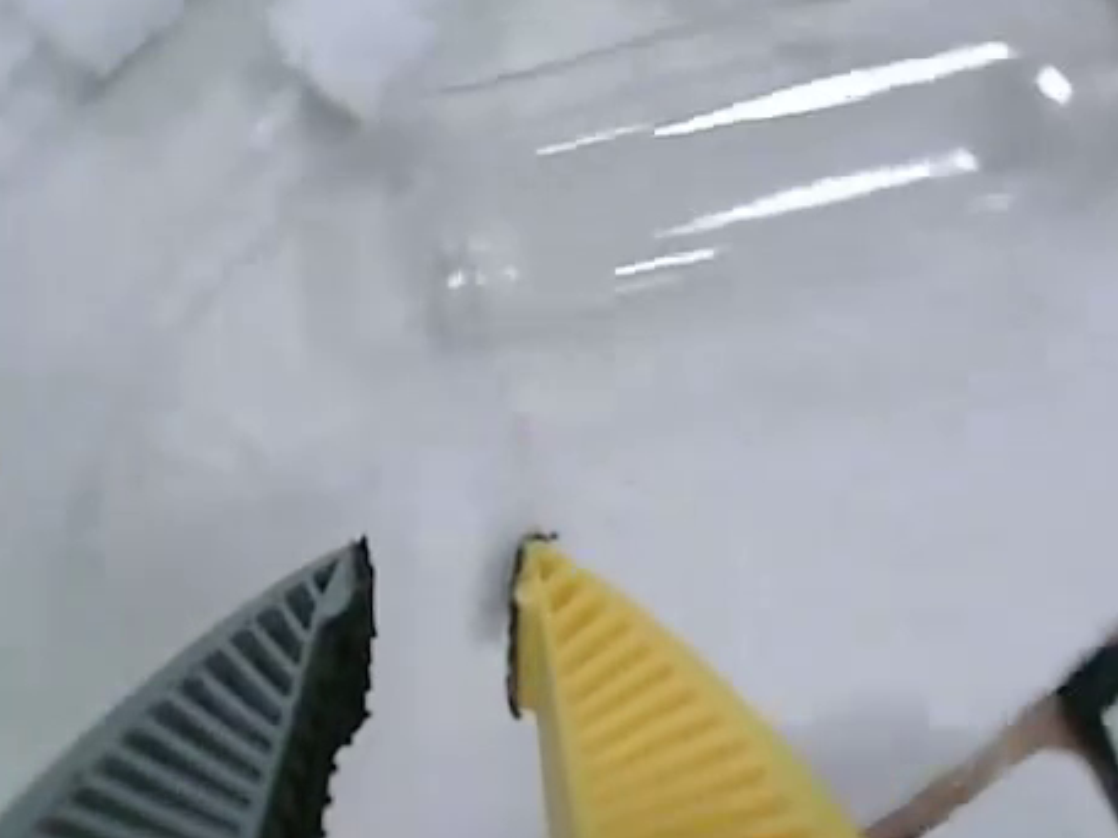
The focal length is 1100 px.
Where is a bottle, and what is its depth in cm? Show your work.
Location: (601, 180)
Edge pixels: (788, 2), (845, 232)
Size in pixels = √((845 - 788)² + (232 - 2)²) = 237 px
Actual size ≈ 3.8 cm
Distance from the camera = focal length × actual size / size in pixels = 1100 × 3.8 / 237 = 17.6 cm
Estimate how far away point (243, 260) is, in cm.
20.7
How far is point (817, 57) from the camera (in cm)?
17.6
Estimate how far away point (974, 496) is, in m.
0.182
